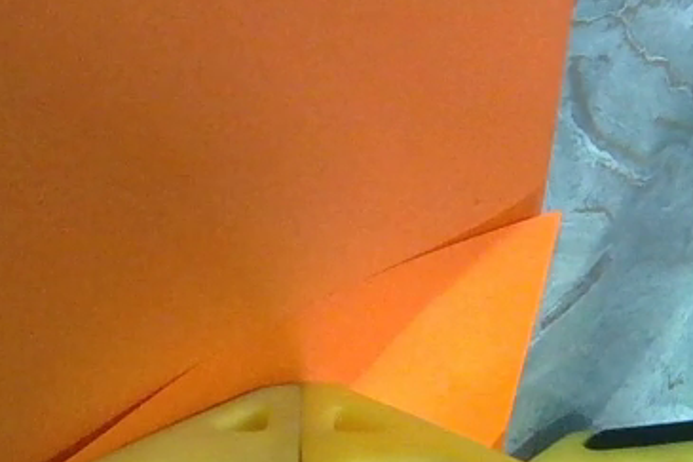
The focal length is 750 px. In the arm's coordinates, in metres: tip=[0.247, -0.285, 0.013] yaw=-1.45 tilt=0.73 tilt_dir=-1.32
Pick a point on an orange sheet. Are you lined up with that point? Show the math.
Orange sheet: at (107, 21)
Where the gripper would land, going straight down: (291, 424)
Error right in the image: about -0.022 m
Error up in the image: about 0.054 m
Image right, in the arm's axes = (cos(yaw), sin(yaw)) = (cos(-1.45), sin(-1.45)) = (0.121, -0.993)
Image up, in the arm's axes = (-sin(yaw), cos(yaw)) = (0.993, 0.121)
Move = error right * image right + error up * image up = -0.022 * (0.121, -0.993) + 0.054 * (0.993, 0.121) = (0.051, 0.028) m
Goal = tip + move = (0.247, -0.285) + (0.051, 0.028) = (0.298, -0.257) m
Length of the move = sqrt(0.051^2 + 0.028^2) = 0.058 m
Lined up (within 0.02 m)? 0.058 >= 0.02, so no
